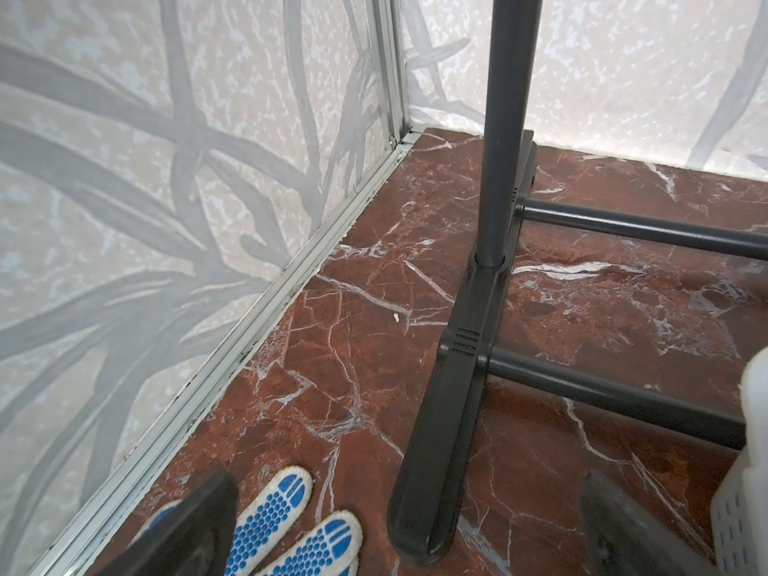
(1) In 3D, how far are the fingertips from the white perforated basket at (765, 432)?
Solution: The white perforated basket at (765, 432) is 5.2 inches away.
